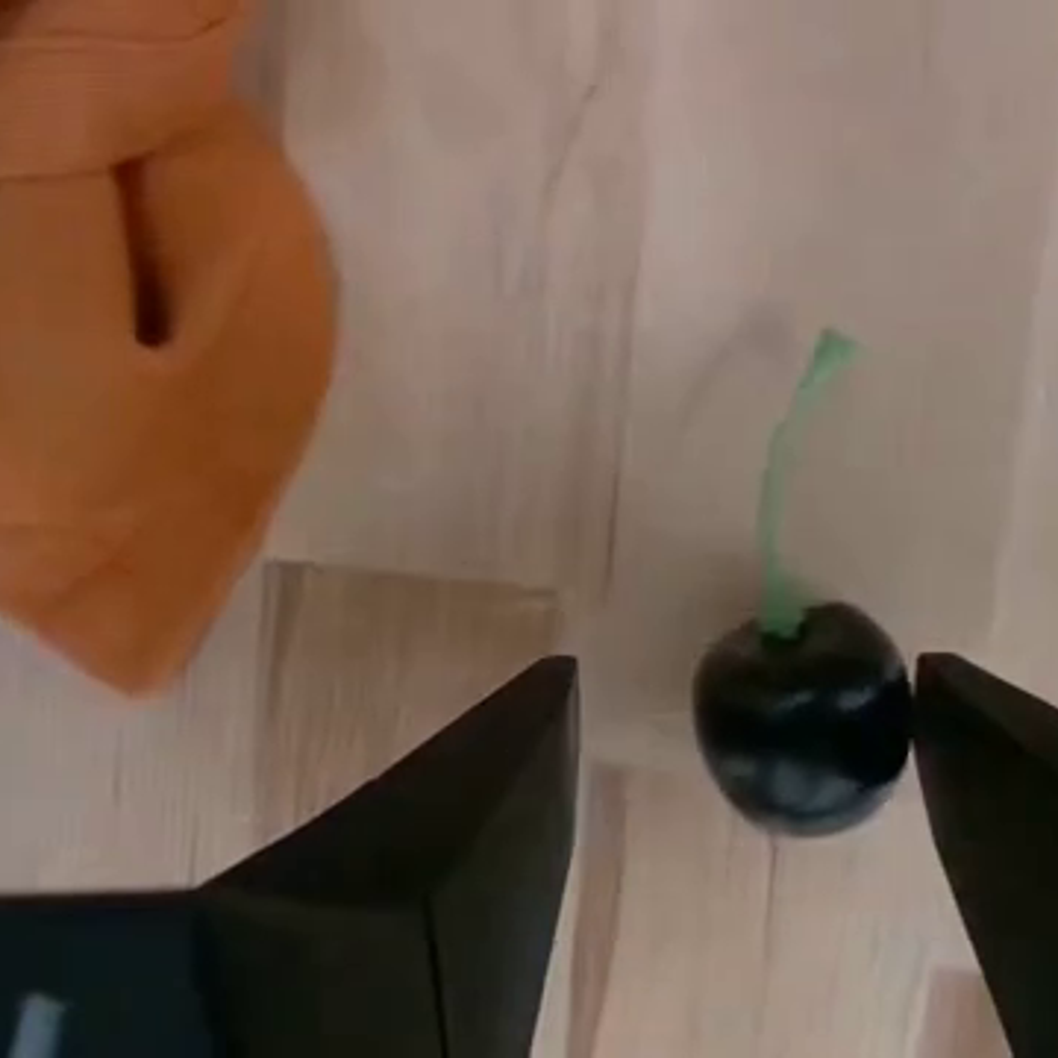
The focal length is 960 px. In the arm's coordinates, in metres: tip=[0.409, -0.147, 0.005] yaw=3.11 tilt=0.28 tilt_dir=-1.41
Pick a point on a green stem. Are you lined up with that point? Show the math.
Green stem: at (783, 601)
Spot straight below the gripper: (759, 691)
Gap right in the picture ≈ 0.004 m
Gap up in the picture ≈ 0.009 m
Picture right, in the arm's axes = (cos(yaw), sin(yaw)) = (cos(3.11), sin(3.11)) = (-1.000, 0.032)
Picture up, in the arm's axes = (-sin(yaw), cos(yaw)) = (-0.032, -1.000)
Move = gap right × picture right + gap up × picture up = 0.004 × (-1.000, 0.032) + 0.009 × (-0.032, -1.000) = (-0.004, -0.009) m
Target = tip + move = (0.409, -0.147) + (-0.004, -0.009) = (0.405, -0.156) m
Length of the move = √((-0.004)² + (-0.009)²) = 0.010 m
Lined up (within 0.02 m)? 0.010 < 0.02, so yes
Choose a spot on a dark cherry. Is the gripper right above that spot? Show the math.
Dark cherry: at (803, 695)
Spot straight below the gripper: (759, 691)
Gap right in the picture ≈ 0.005 m
Gap up in the picture ≈ 0.002 m
Picture right, in the arm's axes = (cos(yaw), sin(yaw)) = (cos(3.11), sin(3.11)) = (-1.000, 0.032)
Picture up, in the arm's axes = (-sin(yaw), cos(yaw)) = (-0.032, -1.000)
Move = gap right × picture right + gap up × picture up = 0.005 × (-1.000, 0.032) + 0.002 × (-0.032, -1.000) = (-0.005, -0.002) m
Target = tip + move = (0.409, -0.147) + (-0.005, -0.002) = (0.404, -0.149) m
Length of the move = √((-0.005)² + (-0.002)²) = 0.005 m
Lined up (within 0.02 m)? 0.005 < 0.02, so yes
